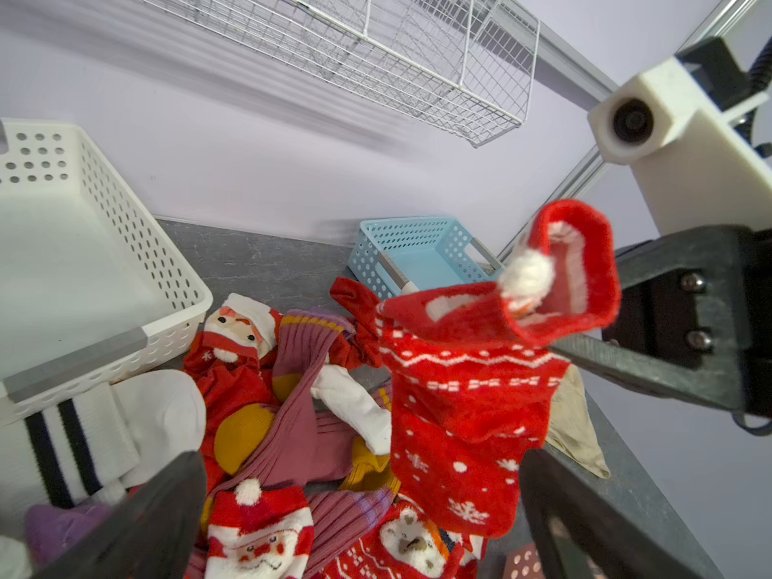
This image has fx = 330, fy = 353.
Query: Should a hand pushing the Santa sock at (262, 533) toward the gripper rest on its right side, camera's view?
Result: no
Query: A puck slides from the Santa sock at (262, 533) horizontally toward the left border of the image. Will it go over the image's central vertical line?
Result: no
